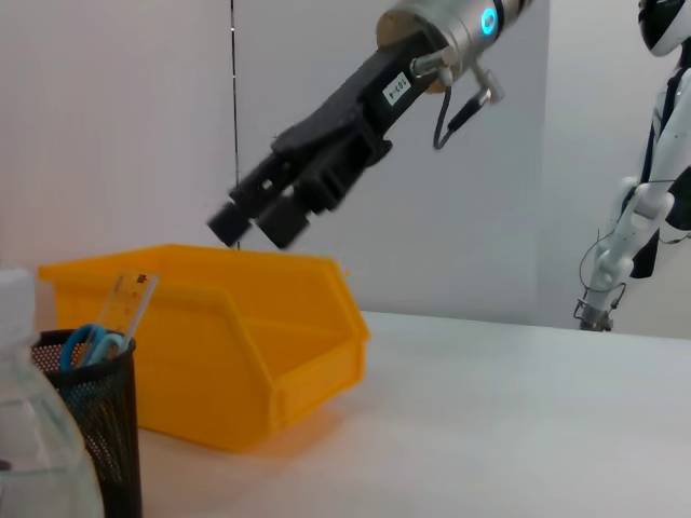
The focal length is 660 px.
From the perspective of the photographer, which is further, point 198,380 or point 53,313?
point 53,313

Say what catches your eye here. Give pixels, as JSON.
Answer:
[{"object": "clear ruler", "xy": [126, 303]}]

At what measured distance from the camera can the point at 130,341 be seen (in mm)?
359

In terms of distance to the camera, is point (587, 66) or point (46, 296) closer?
point (46, 296)

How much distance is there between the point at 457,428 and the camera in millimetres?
493

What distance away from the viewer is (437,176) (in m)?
0.81

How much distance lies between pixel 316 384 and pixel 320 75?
50.2cm

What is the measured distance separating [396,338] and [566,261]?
172.2 centimetres

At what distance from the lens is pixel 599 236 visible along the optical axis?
7.354ft

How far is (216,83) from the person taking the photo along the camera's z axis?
845 millimetres

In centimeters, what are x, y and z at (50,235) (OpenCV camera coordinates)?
(-25.6, -2.3, 59.1)

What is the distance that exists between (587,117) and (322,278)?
6.274 ft

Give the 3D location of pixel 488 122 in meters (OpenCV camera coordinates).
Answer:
(0.177, -0.165, 0.780)

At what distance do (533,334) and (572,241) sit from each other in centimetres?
164.1

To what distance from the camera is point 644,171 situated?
1937mm

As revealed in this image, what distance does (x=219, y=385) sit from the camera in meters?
0.45

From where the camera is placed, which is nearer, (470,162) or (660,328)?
(470,162)

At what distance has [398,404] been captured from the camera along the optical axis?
53.8 cm
